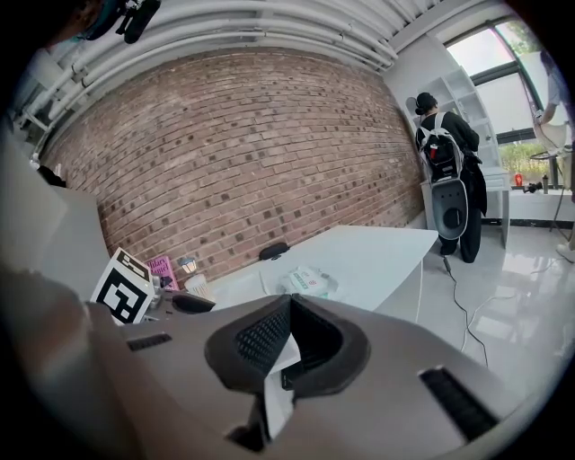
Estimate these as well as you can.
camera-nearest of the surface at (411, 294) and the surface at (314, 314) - the surface at (314, 314)
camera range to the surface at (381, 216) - 110.9 cm
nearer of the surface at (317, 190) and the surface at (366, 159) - the surface at (317, 190)
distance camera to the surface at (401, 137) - 127.8 cm
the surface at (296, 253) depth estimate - 67.4 cm
